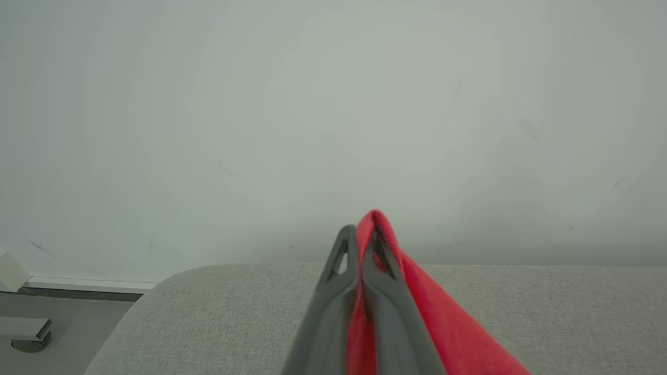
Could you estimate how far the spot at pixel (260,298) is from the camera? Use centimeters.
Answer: 29.7
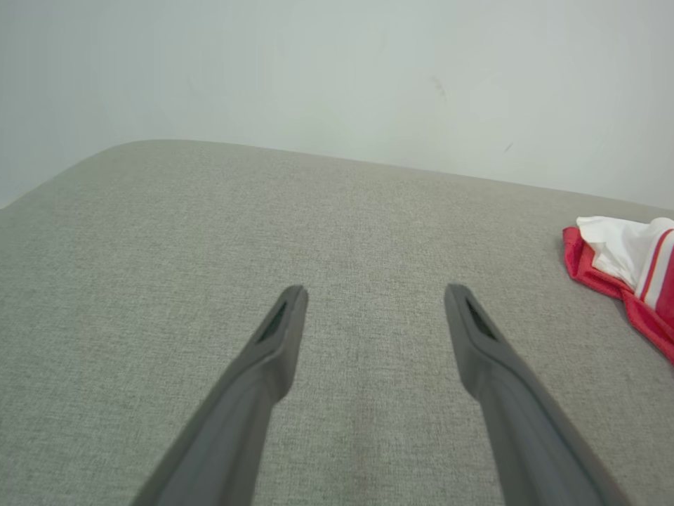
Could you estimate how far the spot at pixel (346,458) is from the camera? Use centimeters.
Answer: 15.8
